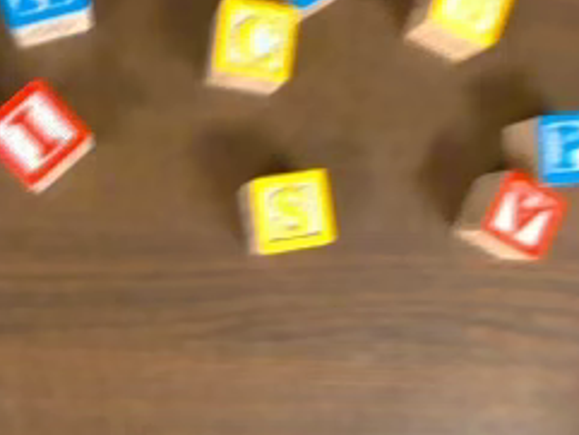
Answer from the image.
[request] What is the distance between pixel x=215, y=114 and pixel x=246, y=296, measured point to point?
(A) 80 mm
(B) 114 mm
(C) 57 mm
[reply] A
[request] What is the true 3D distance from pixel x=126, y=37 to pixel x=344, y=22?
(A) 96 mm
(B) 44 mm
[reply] A
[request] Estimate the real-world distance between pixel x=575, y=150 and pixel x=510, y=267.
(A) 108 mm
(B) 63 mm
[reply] B
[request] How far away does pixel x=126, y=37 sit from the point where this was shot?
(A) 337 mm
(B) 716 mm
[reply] A
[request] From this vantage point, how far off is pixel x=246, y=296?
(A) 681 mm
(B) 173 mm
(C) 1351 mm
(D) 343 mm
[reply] D
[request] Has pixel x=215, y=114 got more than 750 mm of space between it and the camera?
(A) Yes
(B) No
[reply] B
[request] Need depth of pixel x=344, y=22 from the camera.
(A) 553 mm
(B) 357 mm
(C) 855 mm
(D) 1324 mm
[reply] B
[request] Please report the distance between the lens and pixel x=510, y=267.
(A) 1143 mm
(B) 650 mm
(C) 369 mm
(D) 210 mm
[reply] C
